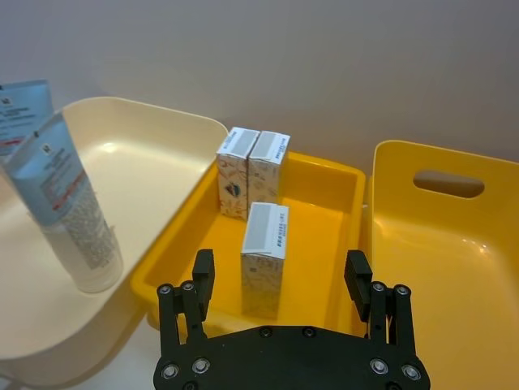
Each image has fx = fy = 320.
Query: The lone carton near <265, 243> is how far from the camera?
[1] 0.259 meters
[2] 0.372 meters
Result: [1] 0.259 meters
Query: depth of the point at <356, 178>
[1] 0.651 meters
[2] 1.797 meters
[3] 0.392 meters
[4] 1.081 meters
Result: [3] 0.392 meters
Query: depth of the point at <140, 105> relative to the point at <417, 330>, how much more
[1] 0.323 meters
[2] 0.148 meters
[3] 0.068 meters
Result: [2] 0.148 meters
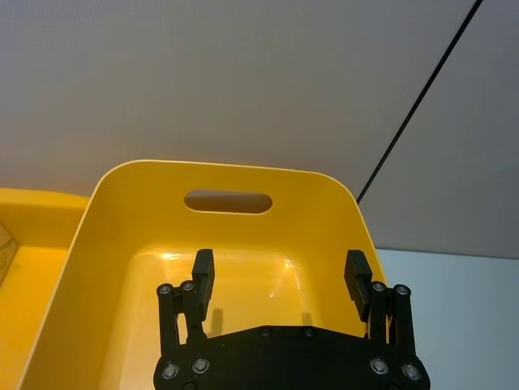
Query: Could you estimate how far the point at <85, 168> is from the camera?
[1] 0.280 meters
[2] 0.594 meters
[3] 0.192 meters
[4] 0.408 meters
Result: [1] 0.280 meters
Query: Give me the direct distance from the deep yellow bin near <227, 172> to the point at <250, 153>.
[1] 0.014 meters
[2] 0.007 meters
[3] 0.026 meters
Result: [3] 0.026 meters
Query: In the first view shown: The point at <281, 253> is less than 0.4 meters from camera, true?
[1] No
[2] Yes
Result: [2] Yes
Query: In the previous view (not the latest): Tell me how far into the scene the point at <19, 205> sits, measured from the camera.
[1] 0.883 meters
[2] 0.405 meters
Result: [2] 0.405 meters
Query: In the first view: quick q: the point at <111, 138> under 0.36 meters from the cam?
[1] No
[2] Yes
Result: [1] No
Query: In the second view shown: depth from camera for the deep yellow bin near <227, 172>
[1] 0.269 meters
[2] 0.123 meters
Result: [1] 0.269 meters
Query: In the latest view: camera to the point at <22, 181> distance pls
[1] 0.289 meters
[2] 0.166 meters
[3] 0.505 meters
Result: [1] 0.289 meters
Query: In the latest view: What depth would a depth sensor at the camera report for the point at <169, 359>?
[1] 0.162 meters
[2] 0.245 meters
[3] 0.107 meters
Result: [3] 0.107 meters
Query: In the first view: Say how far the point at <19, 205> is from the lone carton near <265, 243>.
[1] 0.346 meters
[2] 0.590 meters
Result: [1] 0.346 meters
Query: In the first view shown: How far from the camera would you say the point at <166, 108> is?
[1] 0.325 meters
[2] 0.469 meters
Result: [2] 0.469 meters
